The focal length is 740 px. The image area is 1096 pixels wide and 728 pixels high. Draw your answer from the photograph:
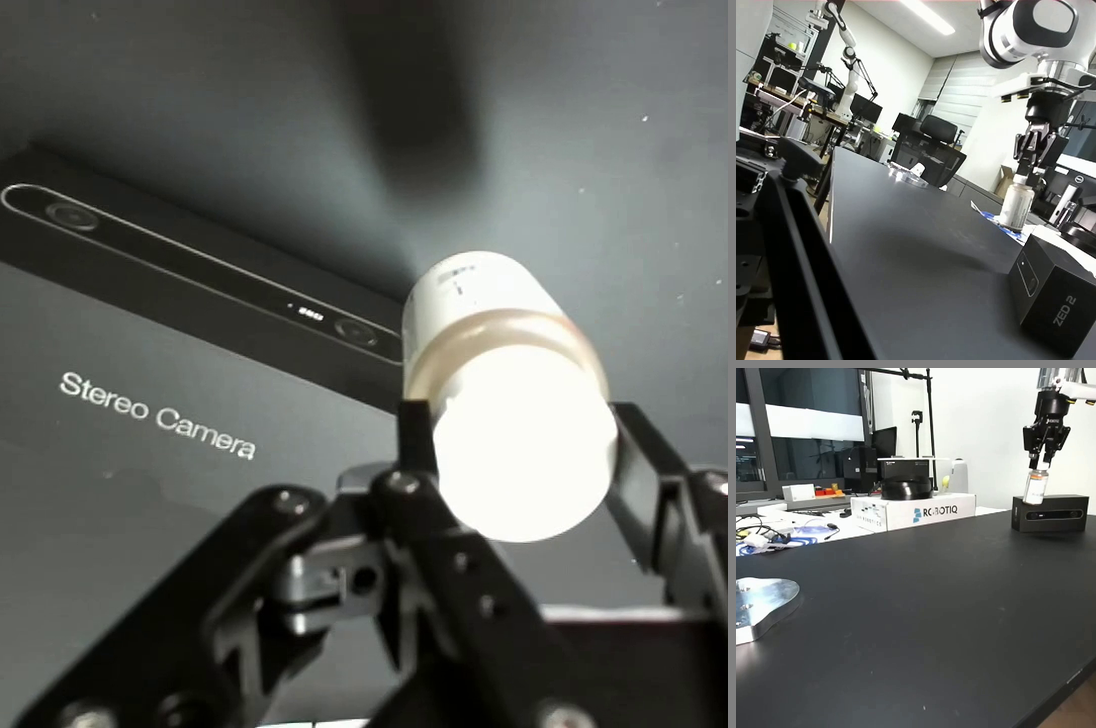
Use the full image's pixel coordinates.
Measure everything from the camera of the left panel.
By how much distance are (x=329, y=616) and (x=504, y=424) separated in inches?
2.38

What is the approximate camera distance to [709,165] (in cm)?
32.1

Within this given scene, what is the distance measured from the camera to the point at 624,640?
0.299 ft

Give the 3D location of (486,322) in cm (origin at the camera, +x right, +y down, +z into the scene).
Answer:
(3.0, -1.0, 18.0)

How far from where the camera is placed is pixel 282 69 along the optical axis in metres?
0.310

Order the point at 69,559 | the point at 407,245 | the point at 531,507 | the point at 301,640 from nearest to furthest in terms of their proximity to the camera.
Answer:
the point at 301,640 → the point at 531,507 → the point at 407,245 → the point at 69,559

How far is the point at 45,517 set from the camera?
445 millimetres

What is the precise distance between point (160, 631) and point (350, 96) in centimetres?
26.7

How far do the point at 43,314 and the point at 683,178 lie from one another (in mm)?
268

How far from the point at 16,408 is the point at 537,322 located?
199mm

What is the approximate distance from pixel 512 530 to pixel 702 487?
0.161ft

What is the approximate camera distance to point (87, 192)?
1.036 feet

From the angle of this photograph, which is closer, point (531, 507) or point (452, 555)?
point (452, 555)

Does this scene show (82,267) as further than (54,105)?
No

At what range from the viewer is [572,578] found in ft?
1.482

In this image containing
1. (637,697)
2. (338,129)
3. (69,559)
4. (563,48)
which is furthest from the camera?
(69,559)

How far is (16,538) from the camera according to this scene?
0.455 m

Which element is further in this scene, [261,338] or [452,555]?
[261,338]

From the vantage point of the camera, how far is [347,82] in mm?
312

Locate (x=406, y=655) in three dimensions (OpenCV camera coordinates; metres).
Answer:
(0.006, 0.043, 0.108)

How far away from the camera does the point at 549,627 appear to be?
0.084 m

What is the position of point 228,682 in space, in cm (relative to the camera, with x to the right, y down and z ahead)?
(-1.6, 3.8, 9.0)

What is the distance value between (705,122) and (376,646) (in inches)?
14.53
